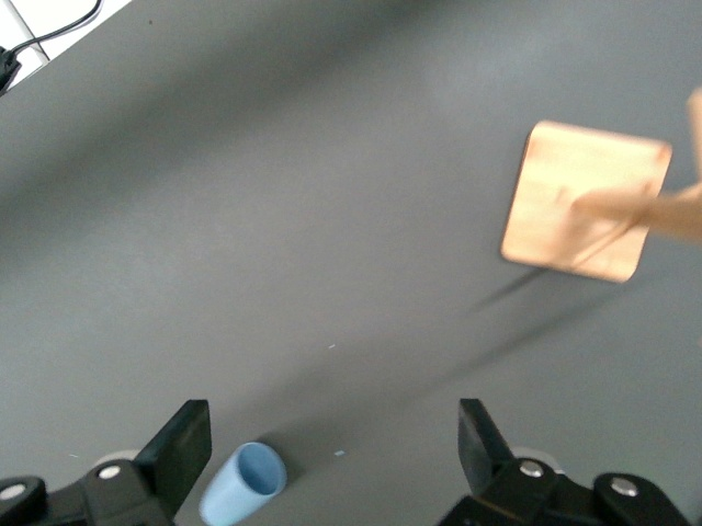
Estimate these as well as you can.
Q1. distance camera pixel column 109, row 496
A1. Judging by eye, pixel column 109, row 496 is 3.8 inches from the camera.

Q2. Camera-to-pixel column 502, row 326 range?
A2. From the lens, pixel column 502, row 326 is about 21.5 inches away.

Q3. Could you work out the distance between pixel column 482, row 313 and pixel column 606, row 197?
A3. The straight-line distance between pixel column 482, row 313 and pixel column 606, row 197 is 7.8 inches.

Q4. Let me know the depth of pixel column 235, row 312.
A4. The depth of pixel column 235, row 312 is 22.7 inches.

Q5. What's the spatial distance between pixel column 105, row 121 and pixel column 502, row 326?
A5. The distance separating pixel column 105, row 121 and pixel column 502, row 326 is roughly 22.8 inches.

